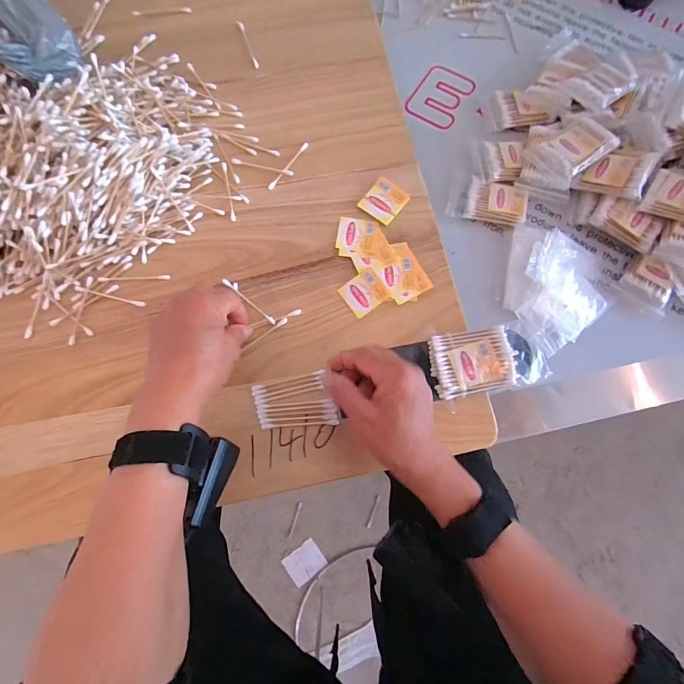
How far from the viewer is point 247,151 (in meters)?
0.42

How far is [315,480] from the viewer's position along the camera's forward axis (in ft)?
1.14

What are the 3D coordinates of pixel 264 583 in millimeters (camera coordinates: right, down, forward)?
(-160, 501, 772)

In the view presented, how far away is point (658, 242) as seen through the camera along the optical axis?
1.404 ft

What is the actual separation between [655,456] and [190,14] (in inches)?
45.88

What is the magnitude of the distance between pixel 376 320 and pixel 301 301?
0.262 feet

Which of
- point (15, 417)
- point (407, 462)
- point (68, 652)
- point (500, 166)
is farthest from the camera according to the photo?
point (500, 166)

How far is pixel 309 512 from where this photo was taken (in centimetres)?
81.9

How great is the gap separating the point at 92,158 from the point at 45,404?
0.24m

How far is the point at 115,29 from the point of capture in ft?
1.49

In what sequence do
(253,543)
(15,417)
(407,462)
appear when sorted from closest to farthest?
1. (407,462)
2. (15,417)
3. (253,543)

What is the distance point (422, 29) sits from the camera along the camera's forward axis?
532 mm

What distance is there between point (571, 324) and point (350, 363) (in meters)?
0.28

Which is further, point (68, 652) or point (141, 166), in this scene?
point (141, 166)

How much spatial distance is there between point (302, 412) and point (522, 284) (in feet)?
0.95

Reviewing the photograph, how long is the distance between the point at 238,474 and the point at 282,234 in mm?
247

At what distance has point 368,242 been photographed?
0.40m

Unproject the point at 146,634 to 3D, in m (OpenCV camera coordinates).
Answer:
(-0.107, 0.161, 0.204)

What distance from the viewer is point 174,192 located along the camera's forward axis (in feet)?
1.29

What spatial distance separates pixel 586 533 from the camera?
31.98 inches

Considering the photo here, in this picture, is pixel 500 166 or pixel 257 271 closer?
pixel 257 271

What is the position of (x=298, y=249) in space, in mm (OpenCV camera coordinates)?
(-46, -99, 397)

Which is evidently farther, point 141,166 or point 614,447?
point 614,447
